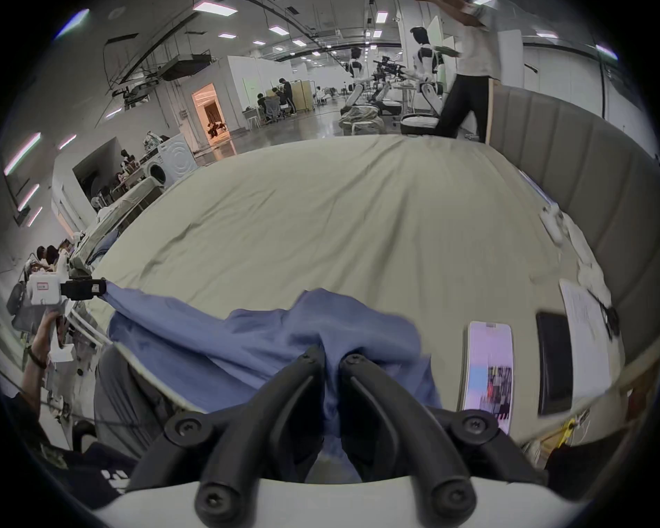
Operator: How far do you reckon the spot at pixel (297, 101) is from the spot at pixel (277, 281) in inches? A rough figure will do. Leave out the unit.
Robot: 333
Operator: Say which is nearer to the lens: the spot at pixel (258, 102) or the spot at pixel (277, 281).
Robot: spot at pixel (277, 281)
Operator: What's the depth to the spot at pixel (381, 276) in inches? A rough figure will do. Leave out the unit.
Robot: 11
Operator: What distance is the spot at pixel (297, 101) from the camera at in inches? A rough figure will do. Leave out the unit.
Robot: 231
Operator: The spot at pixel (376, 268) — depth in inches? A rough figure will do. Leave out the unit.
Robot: 12
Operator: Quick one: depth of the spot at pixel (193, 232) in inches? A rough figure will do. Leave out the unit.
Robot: 19
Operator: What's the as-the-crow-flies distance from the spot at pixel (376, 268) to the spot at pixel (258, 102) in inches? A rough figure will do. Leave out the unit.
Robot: 315
